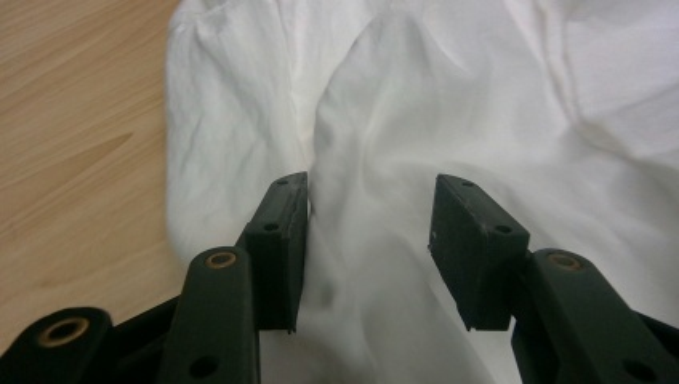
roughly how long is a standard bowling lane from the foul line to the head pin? it's about 60 feet, or a little over 18 meters.
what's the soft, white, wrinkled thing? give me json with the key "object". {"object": "white cloth"}
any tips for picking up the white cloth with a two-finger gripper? pinch a raised fold between the fingers and lift slowly so the fabric doesn't slip out.
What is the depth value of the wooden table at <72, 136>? Approx. 17.7 cm
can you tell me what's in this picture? a black two-fingered gripper is reaching over a crumpled white piece of fabric lying on a light wood-grain surface.
